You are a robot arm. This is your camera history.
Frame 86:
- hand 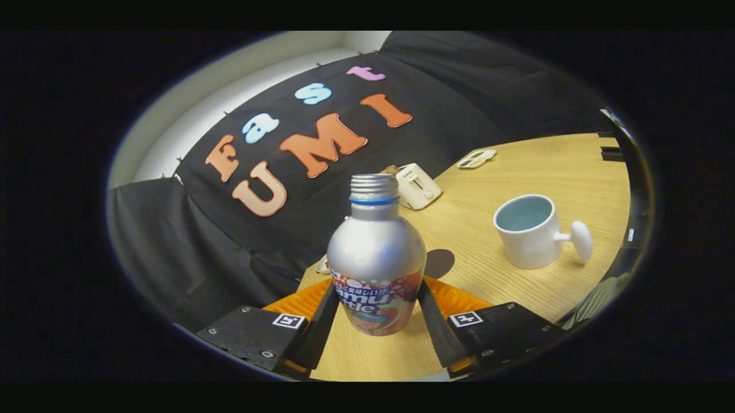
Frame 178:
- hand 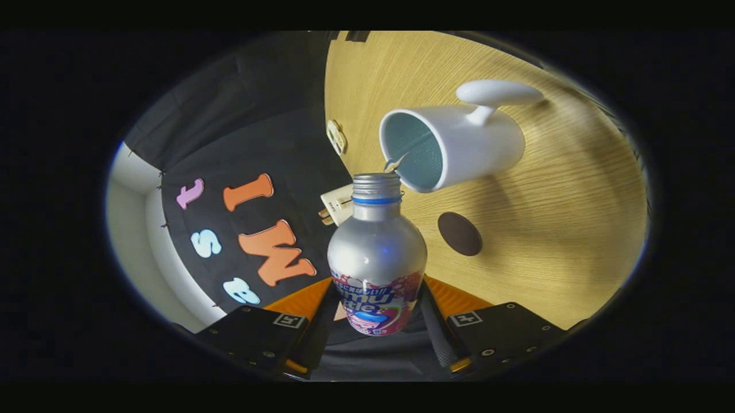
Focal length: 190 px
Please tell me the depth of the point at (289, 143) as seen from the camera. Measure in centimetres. 65.3 cm.
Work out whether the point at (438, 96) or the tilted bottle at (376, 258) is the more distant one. The point at (438, 96).
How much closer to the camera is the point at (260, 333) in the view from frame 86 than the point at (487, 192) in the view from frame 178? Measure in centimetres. 9.6 cm.
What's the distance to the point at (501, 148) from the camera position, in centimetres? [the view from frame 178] 8.3 cm.
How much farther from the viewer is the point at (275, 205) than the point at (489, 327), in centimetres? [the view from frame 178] 60.9 cm.
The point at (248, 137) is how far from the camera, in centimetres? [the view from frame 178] 60.2 cm.
